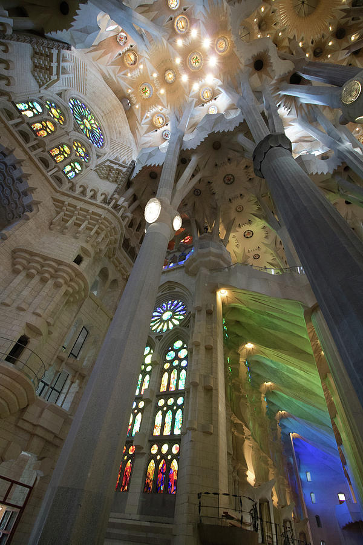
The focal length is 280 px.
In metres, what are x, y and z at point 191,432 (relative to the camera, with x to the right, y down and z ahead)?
(0.27, 4.36, 7.61)

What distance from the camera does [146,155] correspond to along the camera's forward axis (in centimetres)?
1287

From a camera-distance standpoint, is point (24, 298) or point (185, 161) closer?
point (24, 298)

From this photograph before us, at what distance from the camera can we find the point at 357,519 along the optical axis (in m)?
13.6

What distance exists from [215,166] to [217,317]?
734 cm

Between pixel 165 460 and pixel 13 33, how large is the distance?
13998 mm

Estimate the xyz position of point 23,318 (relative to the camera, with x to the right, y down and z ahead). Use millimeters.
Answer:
(-4245, 1247, 7512)

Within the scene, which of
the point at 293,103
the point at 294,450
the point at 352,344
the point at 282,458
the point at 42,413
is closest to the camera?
the point at 352,344

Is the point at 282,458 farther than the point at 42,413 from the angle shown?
Yes

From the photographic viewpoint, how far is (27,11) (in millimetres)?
8648

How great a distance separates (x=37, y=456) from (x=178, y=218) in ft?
24.6

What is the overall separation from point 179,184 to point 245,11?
784cm

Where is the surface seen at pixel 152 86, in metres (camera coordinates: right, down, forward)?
(-1.52, -9.85, 14.77)

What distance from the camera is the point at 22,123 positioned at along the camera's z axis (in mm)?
9430

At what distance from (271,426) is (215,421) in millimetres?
11435

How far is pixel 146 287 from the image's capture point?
596 centimetres

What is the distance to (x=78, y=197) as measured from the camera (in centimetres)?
1059

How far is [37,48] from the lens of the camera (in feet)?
33.0

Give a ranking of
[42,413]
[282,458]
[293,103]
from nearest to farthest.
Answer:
[42,413] → [293,103] → [282,458]

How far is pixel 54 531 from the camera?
3.14 metres

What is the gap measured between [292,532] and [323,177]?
642 inches

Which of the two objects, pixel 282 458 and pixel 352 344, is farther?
pixel 282 458

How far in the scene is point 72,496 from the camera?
11.1 feet
